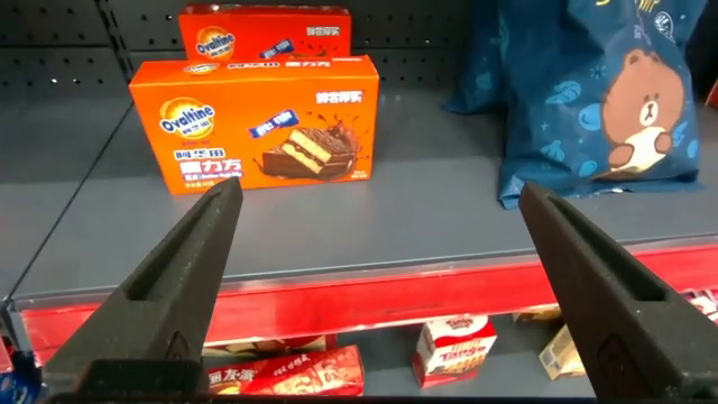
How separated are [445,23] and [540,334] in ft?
1.93

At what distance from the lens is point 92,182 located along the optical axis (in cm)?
33.0

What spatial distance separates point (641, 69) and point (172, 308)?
1.170 feet

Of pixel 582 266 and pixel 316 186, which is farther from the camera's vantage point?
pixel 316 186

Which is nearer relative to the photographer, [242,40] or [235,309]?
[235,309]

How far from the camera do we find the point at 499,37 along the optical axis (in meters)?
0.40

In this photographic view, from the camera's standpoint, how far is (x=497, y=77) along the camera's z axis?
0.44 m

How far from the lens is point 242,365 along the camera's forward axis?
53.4 centimetres

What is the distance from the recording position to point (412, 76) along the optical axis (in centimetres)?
51.5

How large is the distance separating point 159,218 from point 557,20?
1.215 feet

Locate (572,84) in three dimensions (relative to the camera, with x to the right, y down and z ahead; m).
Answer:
(0.175, -0.094, 0.299)

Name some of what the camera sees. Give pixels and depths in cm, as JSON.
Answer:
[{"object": "broadside orange box", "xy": [257, 127], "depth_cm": 29.5}]

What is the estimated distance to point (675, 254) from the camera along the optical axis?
309 millimetres

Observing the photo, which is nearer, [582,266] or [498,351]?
[582,266]

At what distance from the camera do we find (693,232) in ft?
1.03

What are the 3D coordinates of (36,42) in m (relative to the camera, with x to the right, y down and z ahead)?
(-0.349, -0.171, 0.399)

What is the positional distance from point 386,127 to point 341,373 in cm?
35.4

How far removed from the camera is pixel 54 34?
1.305ft
